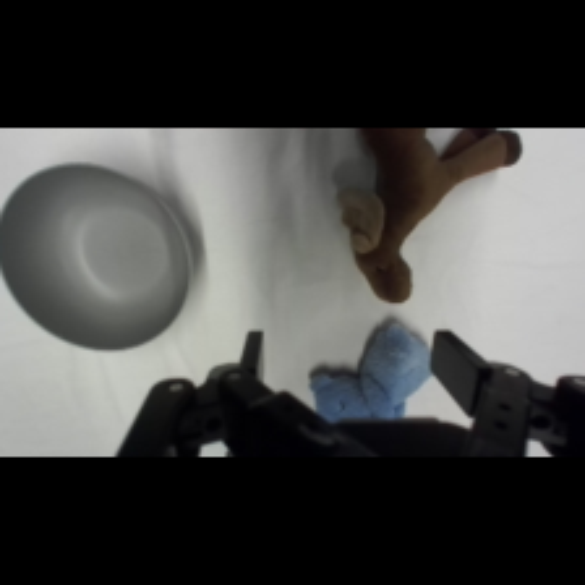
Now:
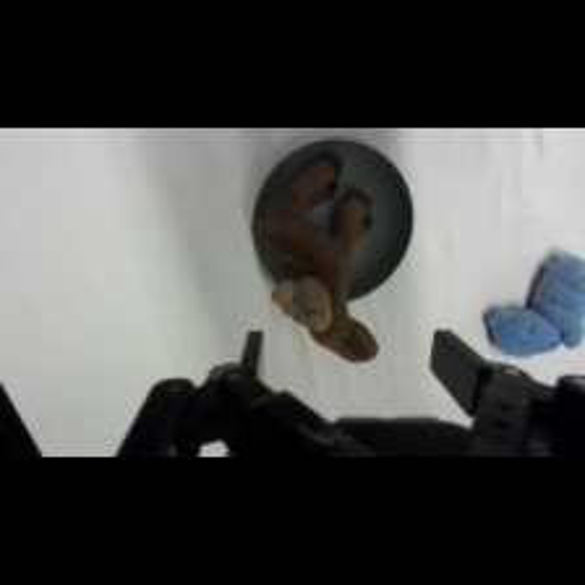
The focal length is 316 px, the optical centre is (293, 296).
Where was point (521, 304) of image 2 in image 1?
[353, 369]
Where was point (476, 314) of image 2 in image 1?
[303, 373]
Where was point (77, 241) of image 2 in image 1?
out of view
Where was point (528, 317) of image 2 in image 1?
[344, 389]
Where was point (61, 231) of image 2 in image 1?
out of view
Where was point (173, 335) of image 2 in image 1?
out of view
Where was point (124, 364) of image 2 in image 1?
out of view
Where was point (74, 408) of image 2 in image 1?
out of view
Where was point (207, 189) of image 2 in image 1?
out of view
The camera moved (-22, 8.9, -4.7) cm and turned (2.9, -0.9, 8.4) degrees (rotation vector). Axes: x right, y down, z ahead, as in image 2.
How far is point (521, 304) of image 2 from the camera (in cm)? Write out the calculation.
In image 1: (353, 369)
Lens distortion: small
Without the rotation = (353, 369) rotated by (-2.9, 0.9, -8.4) degrees = (370, 376)
Disparity in x = 370 − 521 = -151 px
Pixels from centre = 370 − 293 = 77 px
Depth = (focal length × move right − pixels from centre × move ahead) / disparity = (316 × (-22) − 77 × (-4.7)) / (-151) = (-6952 − (-361.9)) / (-151) = -6590.1 / (-151) = 43.6 cm
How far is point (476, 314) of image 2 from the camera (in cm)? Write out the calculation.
In image 1: (303, 373)
Lens distortion: small
Without the rotation = (303, 373) rotated by (-2.9, 0.9, -8.4) degrees = (321, 387)
Disparity in x = 321 − 476 = -155 px
Pixels from centre = 321 − 293 = 28 px
Depth = (focal length × move right − pixels from centre × move ahead) / disparity = (316 × (-22) − 28 × (-4.7)) / (-155) = (-6952 − (-131.6)) / (-155) = -6820.4 / (-155) = 44.0 cm
